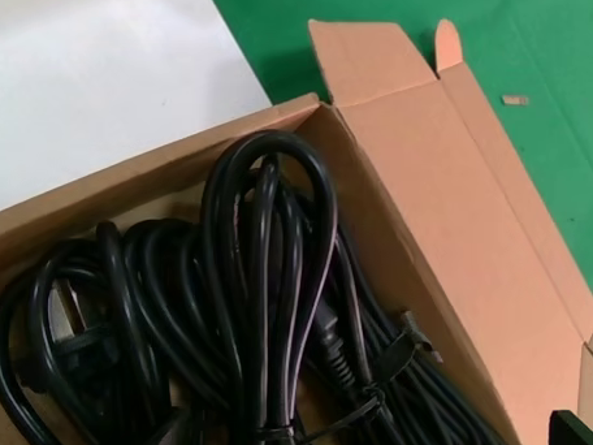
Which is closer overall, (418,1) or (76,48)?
(76,48)

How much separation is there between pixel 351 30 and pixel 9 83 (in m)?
0.171

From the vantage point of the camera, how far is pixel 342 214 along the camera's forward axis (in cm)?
24.3

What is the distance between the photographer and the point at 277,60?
0.959 feet

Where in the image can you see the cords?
[275, 372]

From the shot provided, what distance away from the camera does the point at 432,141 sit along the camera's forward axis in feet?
1.075

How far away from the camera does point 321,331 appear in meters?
0.207

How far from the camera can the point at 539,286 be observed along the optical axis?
0.352m

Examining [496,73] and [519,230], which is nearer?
[519,230]

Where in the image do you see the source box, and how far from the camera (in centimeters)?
[468,189], 33.8 centimeters

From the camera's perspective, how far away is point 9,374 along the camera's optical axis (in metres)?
0.185

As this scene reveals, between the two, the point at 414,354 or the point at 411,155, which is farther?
the point at 411,155

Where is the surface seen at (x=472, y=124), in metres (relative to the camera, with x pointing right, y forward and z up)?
(0.133, 0.371, 0.074)

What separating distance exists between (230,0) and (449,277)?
19.7cm

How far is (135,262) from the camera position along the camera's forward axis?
182mm

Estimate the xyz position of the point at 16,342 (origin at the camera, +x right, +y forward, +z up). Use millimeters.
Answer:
(-100, 192, -43)

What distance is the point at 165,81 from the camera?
24.5 cm

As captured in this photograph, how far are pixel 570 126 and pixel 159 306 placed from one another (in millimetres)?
430

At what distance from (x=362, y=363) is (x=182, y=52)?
0.559 ft
